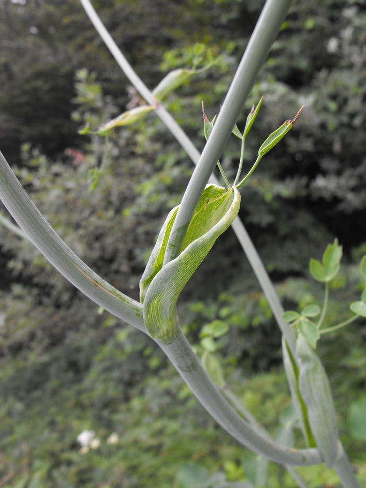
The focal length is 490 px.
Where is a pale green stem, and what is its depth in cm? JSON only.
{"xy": [226, 411], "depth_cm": 8.3}
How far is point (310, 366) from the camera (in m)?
0.106
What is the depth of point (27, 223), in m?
0.067
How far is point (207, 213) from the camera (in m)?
0.074
